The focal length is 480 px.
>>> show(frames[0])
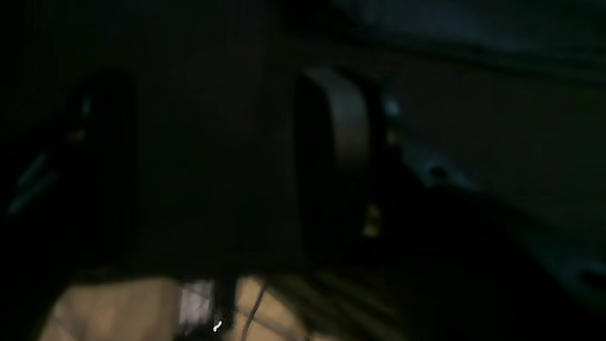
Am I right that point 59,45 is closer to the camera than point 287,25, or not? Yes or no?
Yes
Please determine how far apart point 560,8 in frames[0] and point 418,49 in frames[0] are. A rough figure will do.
About 11 centimeters
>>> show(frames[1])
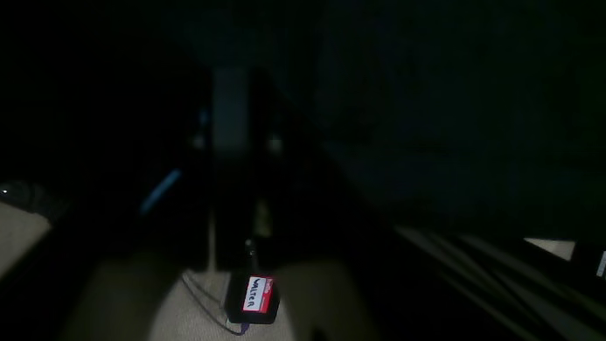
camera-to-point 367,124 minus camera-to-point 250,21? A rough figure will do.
About 2 centimeters
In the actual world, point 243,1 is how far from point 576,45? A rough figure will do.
About 11 centimeters
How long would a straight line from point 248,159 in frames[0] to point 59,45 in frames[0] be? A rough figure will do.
About 9 centimeters
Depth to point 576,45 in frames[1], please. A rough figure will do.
About 16 centimeters
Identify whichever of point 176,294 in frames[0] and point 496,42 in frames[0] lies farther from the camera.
Point 176,294 in frames[0]
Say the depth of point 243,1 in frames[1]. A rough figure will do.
About 11 centimeters
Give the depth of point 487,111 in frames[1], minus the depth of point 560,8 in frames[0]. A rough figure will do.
-14 centimeters
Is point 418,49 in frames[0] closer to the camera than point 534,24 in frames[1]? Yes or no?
No
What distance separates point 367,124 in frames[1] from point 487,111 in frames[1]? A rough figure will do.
About 4 centimeters
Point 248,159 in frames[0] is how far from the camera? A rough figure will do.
About 20 centimeters
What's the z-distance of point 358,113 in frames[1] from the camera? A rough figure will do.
About 14 centimeters
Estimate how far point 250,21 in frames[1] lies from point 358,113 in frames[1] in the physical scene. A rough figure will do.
About 4 centimeters
